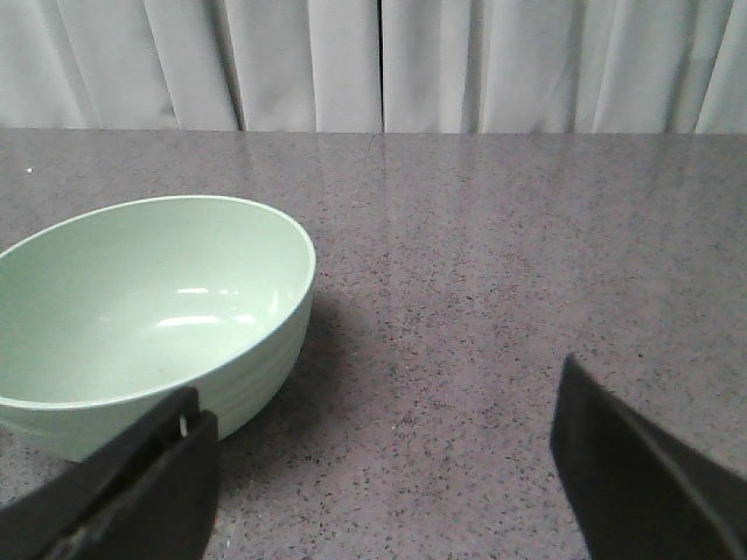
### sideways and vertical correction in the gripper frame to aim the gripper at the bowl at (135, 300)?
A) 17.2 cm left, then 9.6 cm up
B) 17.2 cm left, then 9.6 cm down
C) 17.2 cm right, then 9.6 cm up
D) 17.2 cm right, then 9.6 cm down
B) 17.2 cm left, then 9.6 cm down

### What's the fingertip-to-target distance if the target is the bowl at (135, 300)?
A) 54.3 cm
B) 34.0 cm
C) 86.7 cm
B) 34.0 cm

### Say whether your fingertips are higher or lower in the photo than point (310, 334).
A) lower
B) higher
A) lower

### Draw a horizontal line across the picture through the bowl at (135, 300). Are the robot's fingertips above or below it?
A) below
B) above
A) below

